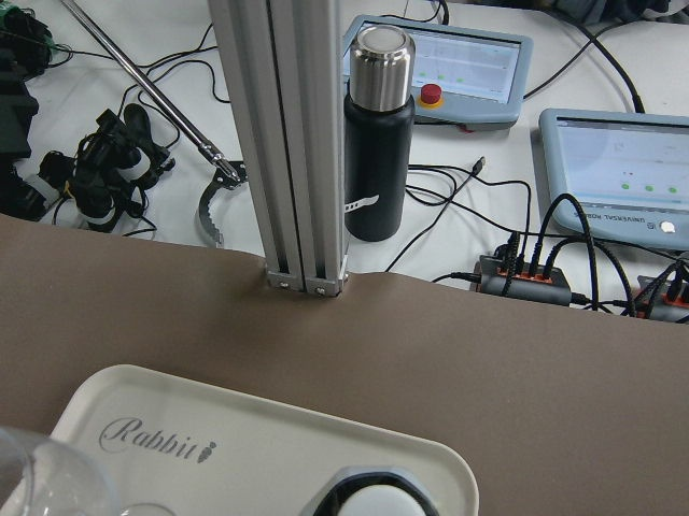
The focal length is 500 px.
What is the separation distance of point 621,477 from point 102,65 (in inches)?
35.03

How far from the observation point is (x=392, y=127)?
470 millimetres

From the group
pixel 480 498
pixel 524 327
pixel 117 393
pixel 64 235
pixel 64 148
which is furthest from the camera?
pixel 64 148

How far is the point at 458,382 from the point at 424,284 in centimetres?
9.2

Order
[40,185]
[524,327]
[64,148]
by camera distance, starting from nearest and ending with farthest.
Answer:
1. [524,327]
2. [40,185]
3. [64,148]

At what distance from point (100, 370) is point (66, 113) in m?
0.514

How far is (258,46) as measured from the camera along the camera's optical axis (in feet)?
0.827

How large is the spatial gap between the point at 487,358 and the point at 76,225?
516 mm

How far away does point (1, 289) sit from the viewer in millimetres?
447

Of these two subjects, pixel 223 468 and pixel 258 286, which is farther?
pixel 258 286

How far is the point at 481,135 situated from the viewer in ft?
2.345

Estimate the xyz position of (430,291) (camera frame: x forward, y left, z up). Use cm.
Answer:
(44.1, -7.5, -3.1)

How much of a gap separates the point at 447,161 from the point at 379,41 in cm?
28.5

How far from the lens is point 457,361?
404 mm

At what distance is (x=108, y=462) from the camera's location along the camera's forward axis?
360mm

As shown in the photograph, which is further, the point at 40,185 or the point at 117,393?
the point at 40,185

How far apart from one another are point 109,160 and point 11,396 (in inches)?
10.40

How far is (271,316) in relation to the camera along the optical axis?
428 mm

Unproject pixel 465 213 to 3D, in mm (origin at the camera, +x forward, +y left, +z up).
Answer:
(632, -152, 55)

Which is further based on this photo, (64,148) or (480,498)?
(64,148)

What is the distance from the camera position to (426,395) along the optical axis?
38.8 cm

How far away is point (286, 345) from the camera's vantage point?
1.353ft

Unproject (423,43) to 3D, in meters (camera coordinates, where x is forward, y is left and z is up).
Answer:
(0.798, -0.125, 0.342)
